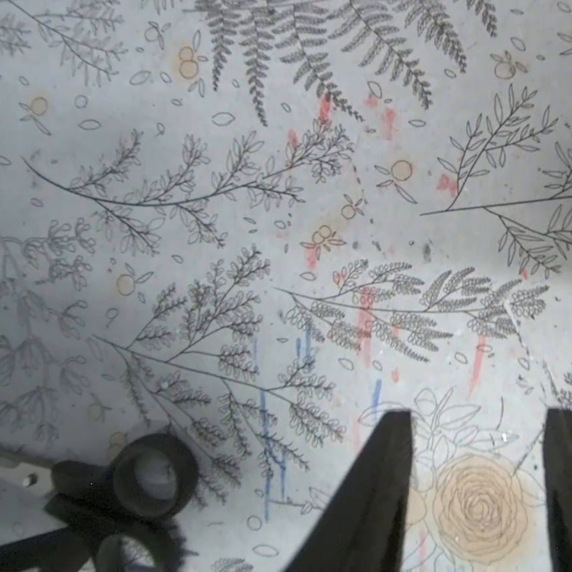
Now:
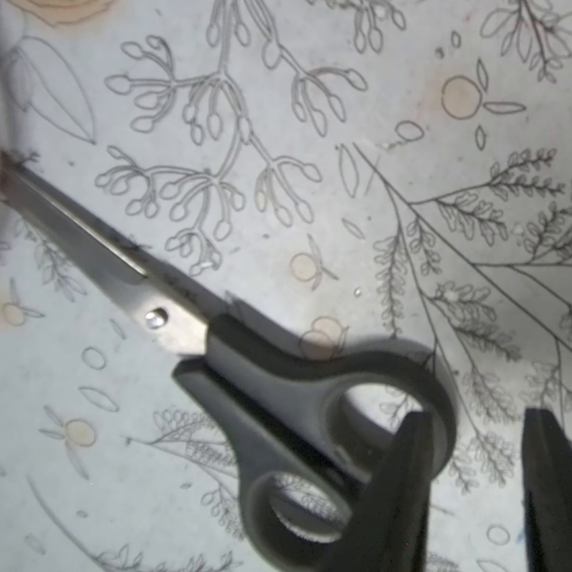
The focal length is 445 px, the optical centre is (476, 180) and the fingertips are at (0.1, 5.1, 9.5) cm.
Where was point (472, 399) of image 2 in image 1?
[200, 439]
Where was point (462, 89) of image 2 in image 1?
[124, 280]
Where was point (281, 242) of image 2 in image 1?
[80, 404]
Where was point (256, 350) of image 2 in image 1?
[84, 472]
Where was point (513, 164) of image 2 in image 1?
[160, 301]
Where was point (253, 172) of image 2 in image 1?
[57, 375]
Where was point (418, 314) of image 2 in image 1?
[154, 405]
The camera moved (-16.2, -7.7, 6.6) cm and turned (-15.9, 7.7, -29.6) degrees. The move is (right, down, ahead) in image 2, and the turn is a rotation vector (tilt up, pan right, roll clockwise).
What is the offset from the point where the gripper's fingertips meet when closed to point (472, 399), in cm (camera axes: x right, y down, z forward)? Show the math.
Same point in image 1: (200, 439)
Lens distortion: small
Corrected for the turn = (200, 439) rotated by (15.9, -7.7, 29.6) degrees = (68, 134)
Shift in x = 68 − 472 = -404 px
Pixels from centre = 68 − 476 = -408 px
Depth = (focal length × move right − pixels from centre × move ahead) ÷ shift = (445 × (-16.2) − (-408) × 6.6) ÷ (-404) = (-7209 − (-2692.8)) ÷ (-404) = -4516.2 ÷ (-404) = 11.2 cm
Right of the camera ≈ -0.1 cm
Down from the camera ≈ 5.2 cm
Offset = (right, down, depth) − fingertips = (-0.1, 5.2, 11.2) − (0.1, 5.1, 9.5) = (-0.2, 0.1, 1.7) cm
Between the fingers? maybe
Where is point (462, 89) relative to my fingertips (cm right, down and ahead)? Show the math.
Same point in image 1: (124, 280)
Lens distortion: small
Corrected for the turn = (124, 280) rotated by (15.9, -7.7, 29.6) degrees = (30, -70)
Shift in x = 30 − 462 = -432 px
Pixels from centre = 30 − 476 = -446 px
Depth = (focal length × move right − pixels from centre × move ahead) ÷ shift = (445 × (-16.2) − (-446) × 6.6) ÷ (-432) = (-7209 − (-2943.6)) ÷ (-432) = -4265.4 ÷ (-432) = 9.9 cm
Right of the camera = (x − centre x) × depth ÷ focal length = (462 − 476) × 9.9 ÷ 445 = -0.3 cm
Down from the camera = (y − centre y) × depth ÷ focal length = (89 − 180) × 9.9 ÷ 445 = -2.0 cm
Offset = (right, down, depth) − fingertips = (-0.3, -2.0, 9.9) − (0.1, 5.1, 9.5) = (-0.4, -7.1, 0.4) cm
Between the fingers? no
